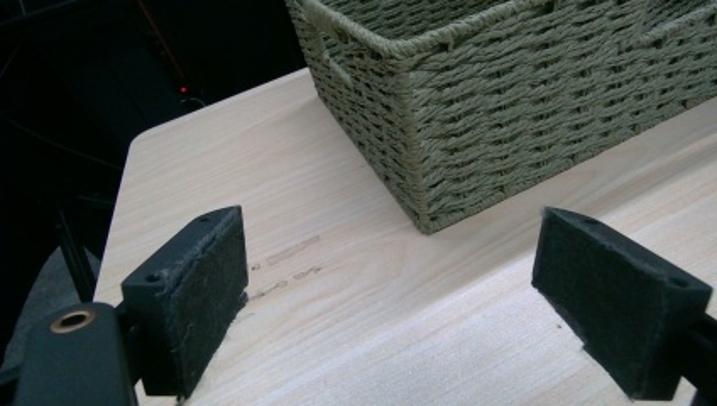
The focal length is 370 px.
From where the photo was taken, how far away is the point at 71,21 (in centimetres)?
108.1

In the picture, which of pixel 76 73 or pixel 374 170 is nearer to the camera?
pixel 374 170

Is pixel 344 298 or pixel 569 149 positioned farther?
pixel 569 149

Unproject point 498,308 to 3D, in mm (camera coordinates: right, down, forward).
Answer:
(74, 56, 193)

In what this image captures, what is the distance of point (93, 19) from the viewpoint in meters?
1.11

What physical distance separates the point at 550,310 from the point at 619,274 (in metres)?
0.13

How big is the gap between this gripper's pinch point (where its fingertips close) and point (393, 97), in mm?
98

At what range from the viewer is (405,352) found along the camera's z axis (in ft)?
0.62

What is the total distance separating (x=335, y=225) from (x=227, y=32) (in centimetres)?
126.8

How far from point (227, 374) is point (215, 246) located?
155mm

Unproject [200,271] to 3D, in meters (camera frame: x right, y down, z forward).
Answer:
(-0.032, 0.014, 0.075)

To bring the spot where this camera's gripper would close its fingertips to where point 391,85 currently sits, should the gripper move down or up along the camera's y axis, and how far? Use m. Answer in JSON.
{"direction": "up", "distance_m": 0.067}

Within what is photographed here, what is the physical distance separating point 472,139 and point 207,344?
174mm

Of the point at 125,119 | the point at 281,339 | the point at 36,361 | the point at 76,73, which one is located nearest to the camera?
the point at 36,361

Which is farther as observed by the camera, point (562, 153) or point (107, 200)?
point (107, 200)

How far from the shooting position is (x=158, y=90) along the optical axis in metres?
1.30

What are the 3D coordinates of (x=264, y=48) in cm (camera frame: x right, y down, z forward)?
(-34.3, -56.6, 133.3)

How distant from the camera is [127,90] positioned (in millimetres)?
1232

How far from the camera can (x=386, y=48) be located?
16.9 cm

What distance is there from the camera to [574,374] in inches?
6.42

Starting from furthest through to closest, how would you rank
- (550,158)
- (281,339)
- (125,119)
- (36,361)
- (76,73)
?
(125,119) → (76,73) → (550,158) → (281,339) → (36,361)

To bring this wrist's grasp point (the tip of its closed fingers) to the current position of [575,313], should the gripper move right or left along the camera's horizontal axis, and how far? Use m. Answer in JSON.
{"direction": "right", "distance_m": 0.042}

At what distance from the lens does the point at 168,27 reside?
1.25 metres

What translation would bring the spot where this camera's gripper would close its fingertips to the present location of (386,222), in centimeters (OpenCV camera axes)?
(1.0, 0.6, 14.4)

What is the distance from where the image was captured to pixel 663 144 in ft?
0.82

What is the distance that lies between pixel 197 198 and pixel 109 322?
0.968 feet

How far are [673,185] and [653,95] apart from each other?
0.06 m
